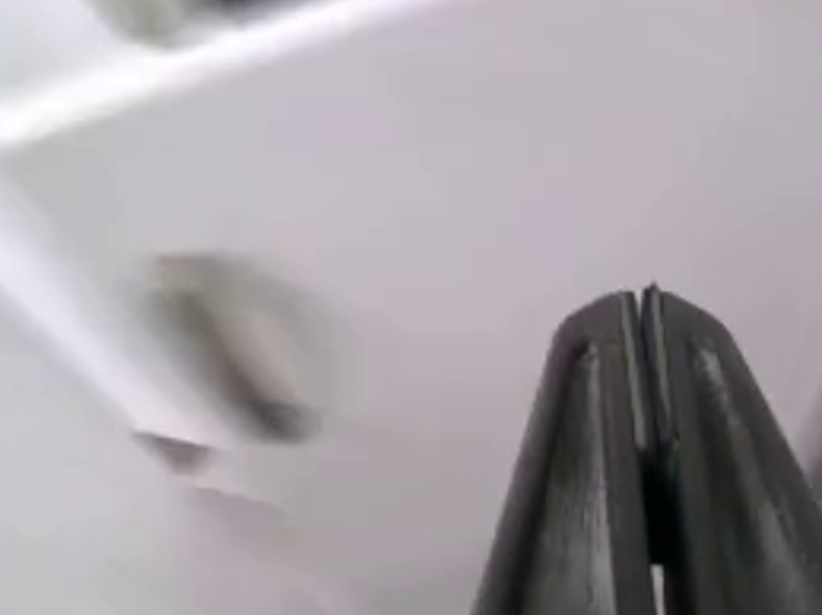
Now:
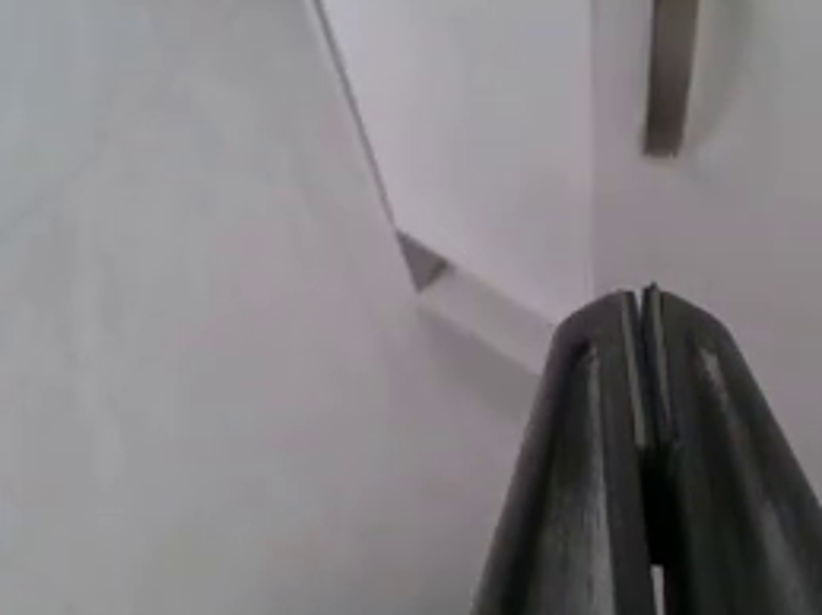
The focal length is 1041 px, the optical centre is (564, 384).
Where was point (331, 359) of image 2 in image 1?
[113, 585]
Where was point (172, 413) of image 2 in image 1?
out of view
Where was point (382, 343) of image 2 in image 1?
[161, 551]
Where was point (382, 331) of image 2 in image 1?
[157, 539]
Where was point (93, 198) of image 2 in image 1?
out of view
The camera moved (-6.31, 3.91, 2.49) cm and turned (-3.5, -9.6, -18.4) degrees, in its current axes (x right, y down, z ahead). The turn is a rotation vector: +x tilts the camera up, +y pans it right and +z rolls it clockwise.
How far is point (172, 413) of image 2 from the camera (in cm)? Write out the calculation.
Same point in image 1: out of view, so can't triangulate
Depth by eye ≈ 109.9 cm
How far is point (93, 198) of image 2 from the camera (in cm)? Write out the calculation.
Same point in image 1: out of view, so can't triangulate
Depth by eye ≈ 120.1 cm
